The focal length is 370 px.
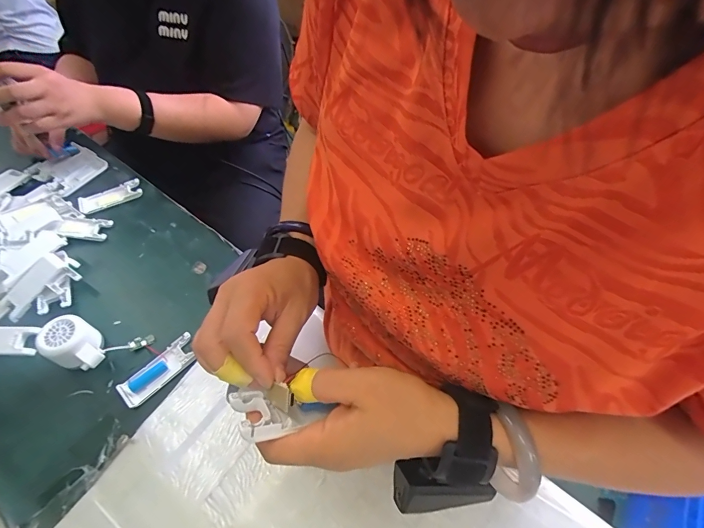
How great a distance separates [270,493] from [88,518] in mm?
196

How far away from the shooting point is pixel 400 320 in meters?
0.249

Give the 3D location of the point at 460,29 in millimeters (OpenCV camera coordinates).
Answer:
(52, -112, 177)

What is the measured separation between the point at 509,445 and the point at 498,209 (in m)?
0.147

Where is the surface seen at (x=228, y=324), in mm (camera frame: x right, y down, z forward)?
(-81, 40, 243)

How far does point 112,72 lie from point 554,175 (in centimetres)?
95.9

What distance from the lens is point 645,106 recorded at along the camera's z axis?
0.138m

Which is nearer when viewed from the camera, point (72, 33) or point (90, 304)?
point (90, 304)

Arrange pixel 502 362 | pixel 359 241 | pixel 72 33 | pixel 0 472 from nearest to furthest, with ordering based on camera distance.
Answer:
pixel 502 362 → pixel 359 241 → pixel 0 472 → pixel 72 33

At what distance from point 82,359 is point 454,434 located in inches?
18.55

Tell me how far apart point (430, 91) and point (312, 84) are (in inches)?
6.91

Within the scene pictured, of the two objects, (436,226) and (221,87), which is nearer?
(436,226)

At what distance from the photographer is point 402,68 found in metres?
0.218

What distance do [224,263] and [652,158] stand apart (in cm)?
56.0

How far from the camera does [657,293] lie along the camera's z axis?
6.38 inches

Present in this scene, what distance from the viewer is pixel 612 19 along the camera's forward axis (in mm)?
153

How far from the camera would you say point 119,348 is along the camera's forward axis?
1.643 ft

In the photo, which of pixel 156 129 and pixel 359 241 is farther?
pixel 156 129

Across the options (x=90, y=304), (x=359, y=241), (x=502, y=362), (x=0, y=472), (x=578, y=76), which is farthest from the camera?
(x=90, y=304)

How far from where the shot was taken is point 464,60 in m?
0.175

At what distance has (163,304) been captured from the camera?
0.555 meters

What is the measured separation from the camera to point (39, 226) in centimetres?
59.7

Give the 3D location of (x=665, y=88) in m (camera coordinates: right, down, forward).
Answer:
(0.113, -0.063, 0.133)
